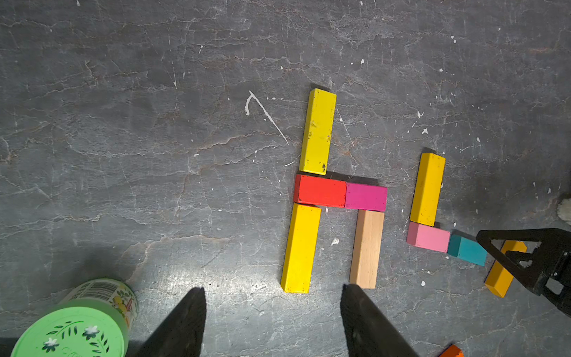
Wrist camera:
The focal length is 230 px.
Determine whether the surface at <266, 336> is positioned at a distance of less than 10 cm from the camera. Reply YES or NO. NO.
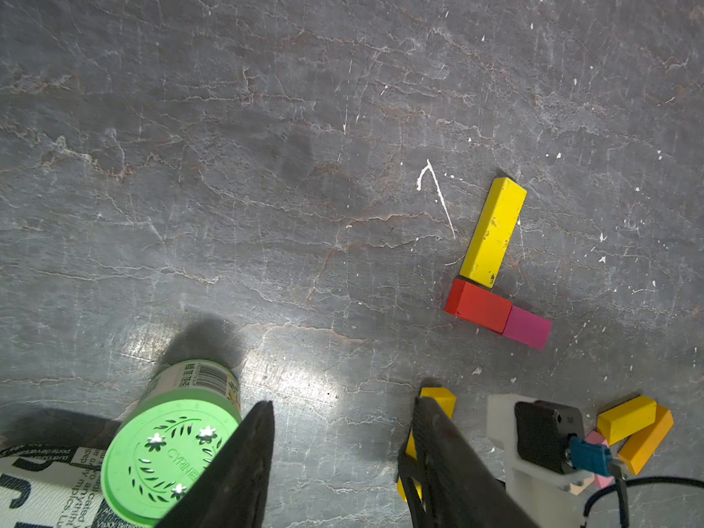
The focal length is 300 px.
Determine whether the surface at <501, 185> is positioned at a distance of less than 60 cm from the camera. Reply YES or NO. YES.
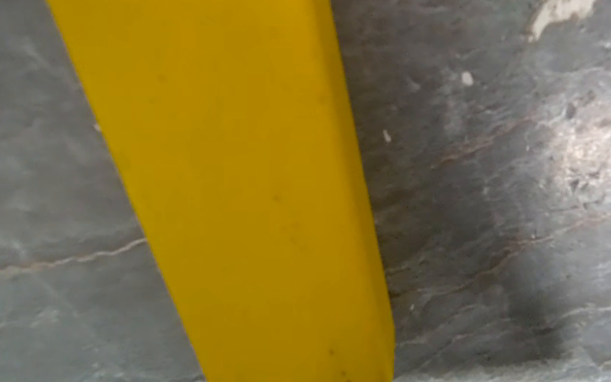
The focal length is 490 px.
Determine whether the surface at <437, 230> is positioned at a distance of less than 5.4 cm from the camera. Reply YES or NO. NO.
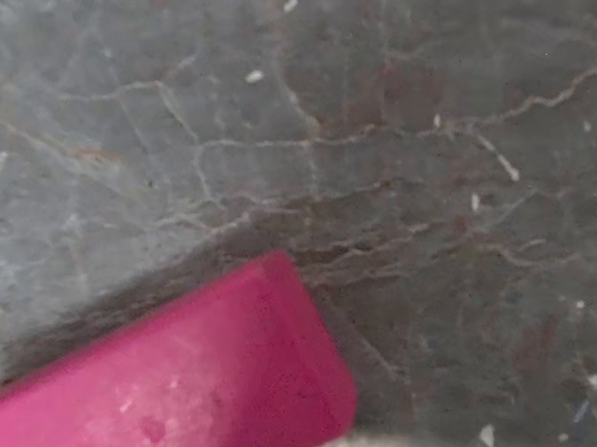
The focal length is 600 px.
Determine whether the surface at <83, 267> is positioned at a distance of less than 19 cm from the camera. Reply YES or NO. YES.
